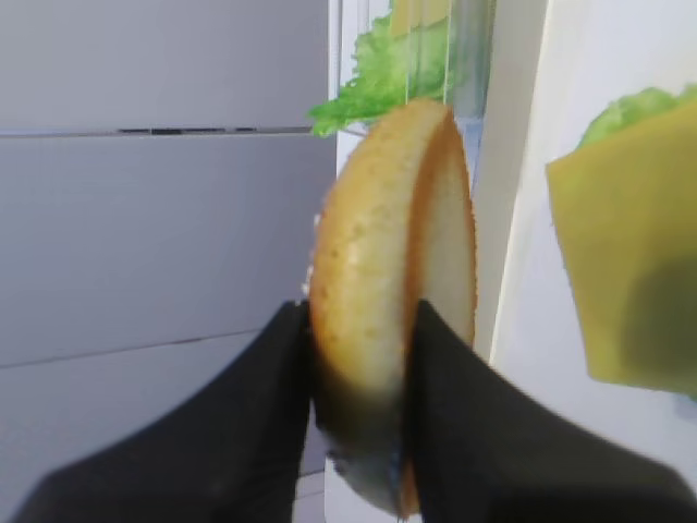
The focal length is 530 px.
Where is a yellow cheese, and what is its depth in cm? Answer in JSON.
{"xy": [623, 193], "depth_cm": 19.4}
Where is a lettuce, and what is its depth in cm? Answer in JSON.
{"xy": [390, 76], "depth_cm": 35.5}
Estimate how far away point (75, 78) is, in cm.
75.7
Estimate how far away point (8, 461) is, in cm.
94.7
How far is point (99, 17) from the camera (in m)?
0.742
